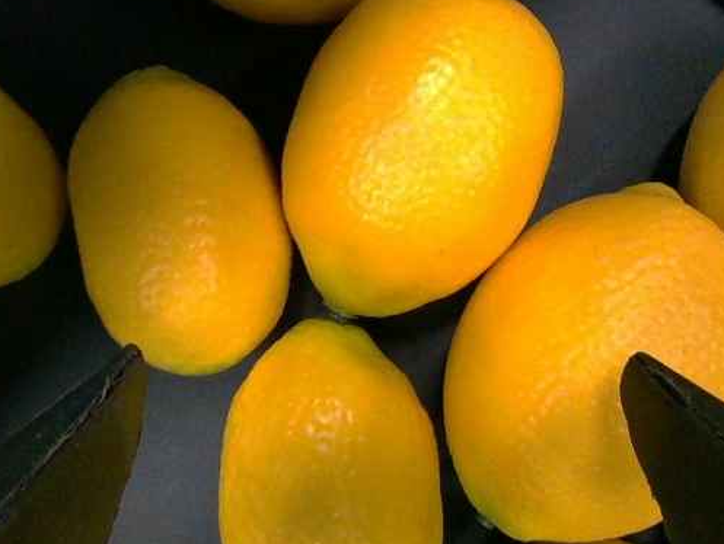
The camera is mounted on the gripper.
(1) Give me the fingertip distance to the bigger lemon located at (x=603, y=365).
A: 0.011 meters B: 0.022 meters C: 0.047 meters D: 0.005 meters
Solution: C
